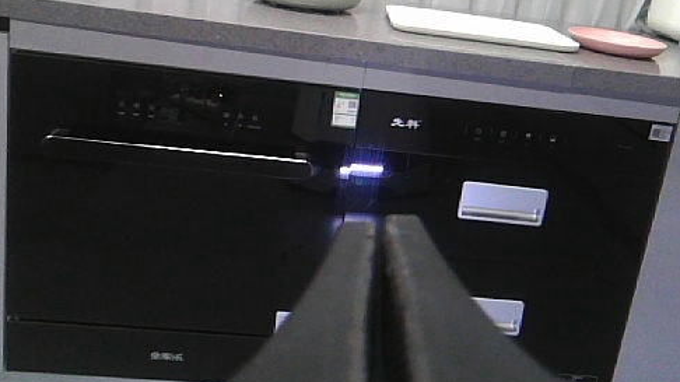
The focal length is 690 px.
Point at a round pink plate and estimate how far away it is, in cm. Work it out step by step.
Position in the image: (612, 42)
Edges: (573, 36), (663, 49)
Size in the image = √((663 - 573)² + (49 - 36)²) = 91 px
True size ≈ 17.6 cm
Distance = focal length × true size / size in the image = 690 × 17.6 / 91 = 133.5 cm
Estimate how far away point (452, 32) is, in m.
1.322
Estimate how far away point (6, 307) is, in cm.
126.0
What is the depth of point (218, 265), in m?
1.279
